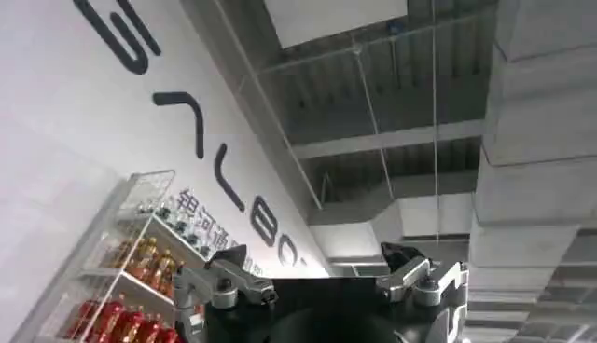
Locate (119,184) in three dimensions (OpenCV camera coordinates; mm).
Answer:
(-124, 9, 220)

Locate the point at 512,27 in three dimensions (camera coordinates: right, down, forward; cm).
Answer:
(18.0, -11.6, 24.2)

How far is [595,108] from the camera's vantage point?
270mm

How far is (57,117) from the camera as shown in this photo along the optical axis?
0.185 metres

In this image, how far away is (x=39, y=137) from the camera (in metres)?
0.175

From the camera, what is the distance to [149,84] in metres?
0.252

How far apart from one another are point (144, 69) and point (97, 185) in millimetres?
103

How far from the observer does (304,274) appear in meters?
0.528

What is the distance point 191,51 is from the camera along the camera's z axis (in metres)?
0.303

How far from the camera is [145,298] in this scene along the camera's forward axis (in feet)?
0.617

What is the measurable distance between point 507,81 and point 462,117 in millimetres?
127

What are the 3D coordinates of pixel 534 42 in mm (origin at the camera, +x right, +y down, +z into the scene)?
(200, -105, 244)

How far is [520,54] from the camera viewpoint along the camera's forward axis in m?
0.253

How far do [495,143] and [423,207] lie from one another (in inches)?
9.05

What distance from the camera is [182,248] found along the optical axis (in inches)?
8.48

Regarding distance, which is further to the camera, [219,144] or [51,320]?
[219,144]

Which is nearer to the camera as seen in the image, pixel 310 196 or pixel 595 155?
pixel 595 155

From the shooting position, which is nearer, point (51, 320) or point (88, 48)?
point (51, 320)

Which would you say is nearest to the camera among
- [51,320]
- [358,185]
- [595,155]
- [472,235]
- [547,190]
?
[51,320]

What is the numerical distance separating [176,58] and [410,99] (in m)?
0.339

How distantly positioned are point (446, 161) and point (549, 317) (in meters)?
0.407

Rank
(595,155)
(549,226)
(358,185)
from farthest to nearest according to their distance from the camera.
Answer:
(358,185) → (549,226) → (595,155)
